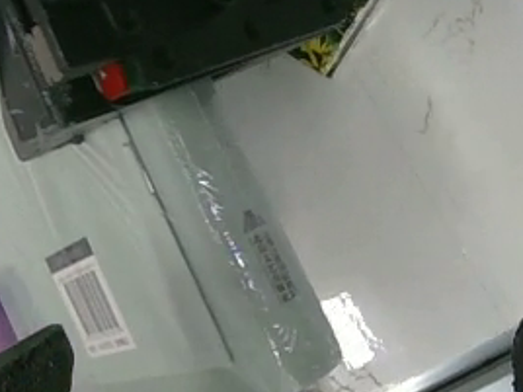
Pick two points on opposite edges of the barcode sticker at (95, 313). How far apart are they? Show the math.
Real span ≈ 3.2 cm
Edges: (67, 249), (113, 352)
Apparent span = √((113 - 67)² + (352 - 249)²) = 113 px
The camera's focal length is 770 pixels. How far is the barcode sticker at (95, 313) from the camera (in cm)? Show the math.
Depth = focal length × real span / apparent span = 770 × 3.2 / 113 = 21.8 cm
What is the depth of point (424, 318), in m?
0.274
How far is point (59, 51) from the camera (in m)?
0.118
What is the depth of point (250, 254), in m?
0.170
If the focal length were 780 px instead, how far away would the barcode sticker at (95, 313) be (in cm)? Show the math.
Depth = focal length × real span / apparent span = 780 × 3.2 / 113 = 22.1 cm
